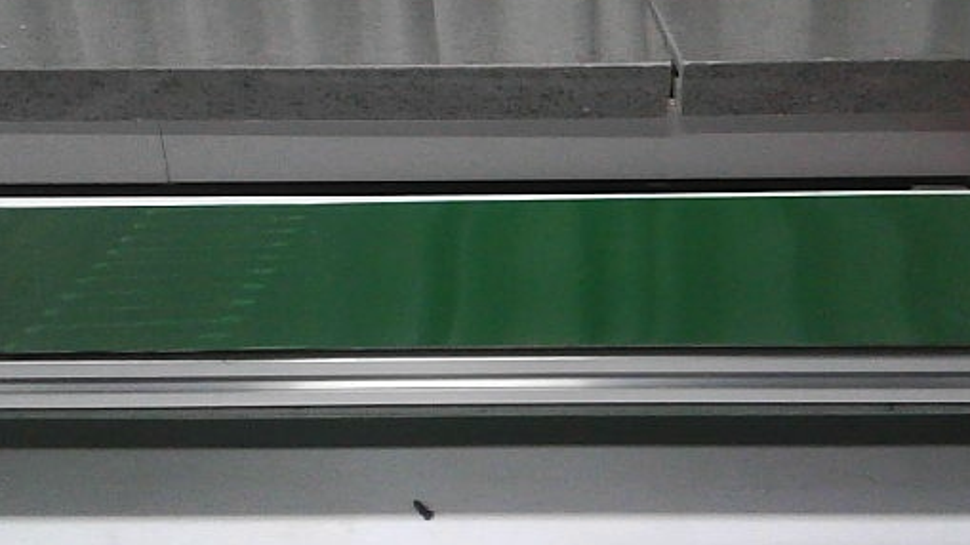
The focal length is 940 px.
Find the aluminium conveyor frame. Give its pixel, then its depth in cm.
(822, 380), 34.5 cm
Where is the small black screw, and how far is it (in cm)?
(427, 513), 36.1 cm
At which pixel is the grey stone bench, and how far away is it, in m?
(843, 67), 0.634 m
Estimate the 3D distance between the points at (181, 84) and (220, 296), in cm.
33.1
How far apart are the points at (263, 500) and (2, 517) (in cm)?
9.9
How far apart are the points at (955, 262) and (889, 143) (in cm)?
30.0
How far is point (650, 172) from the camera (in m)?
0.686
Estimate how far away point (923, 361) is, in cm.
34.1
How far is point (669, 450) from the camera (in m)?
0.395
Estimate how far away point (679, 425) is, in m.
0.412
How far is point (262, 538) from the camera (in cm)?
35.0
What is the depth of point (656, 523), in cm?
35.5
